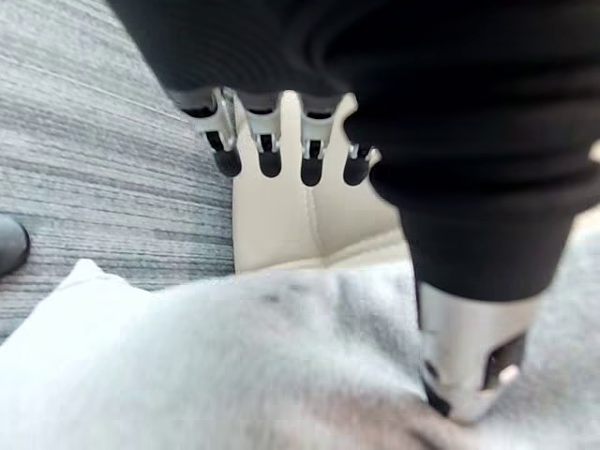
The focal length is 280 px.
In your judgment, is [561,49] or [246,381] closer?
[561,49]

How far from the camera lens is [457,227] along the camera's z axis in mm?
47

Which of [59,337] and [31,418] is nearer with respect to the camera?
[31,418]

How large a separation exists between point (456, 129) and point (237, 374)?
96 millimetres

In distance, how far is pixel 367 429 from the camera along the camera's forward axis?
0.079 meters

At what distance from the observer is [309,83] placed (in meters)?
0.071

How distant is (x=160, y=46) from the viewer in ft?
0.205

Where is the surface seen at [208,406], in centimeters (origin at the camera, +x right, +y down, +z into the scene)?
(-3.1, 5.4, 8.8)

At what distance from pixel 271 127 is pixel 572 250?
0.137 meters

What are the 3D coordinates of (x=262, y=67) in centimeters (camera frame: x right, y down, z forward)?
(-1.0, -3.8, 6.5)

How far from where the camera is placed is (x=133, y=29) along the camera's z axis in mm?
60

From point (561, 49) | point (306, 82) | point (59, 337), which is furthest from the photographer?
point (59, 337)

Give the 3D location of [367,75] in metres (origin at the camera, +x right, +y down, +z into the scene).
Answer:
(0.010, -0.027, 0.049)

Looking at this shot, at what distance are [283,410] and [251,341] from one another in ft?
0.097

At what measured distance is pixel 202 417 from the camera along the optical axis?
8.6cm

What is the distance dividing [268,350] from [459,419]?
2.44 inches

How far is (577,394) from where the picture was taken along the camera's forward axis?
0.266ft

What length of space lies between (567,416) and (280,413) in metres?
0.081

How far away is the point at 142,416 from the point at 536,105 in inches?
4.97

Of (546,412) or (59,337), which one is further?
(59,337)

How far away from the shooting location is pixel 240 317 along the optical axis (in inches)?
4.53

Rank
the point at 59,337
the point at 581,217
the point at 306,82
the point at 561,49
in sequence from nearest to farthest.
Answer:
the point at 561,49 < the point at 306,82 < the point at 581,217 < the point at 59,337

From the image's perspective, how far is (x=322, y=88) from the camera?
0.242ft
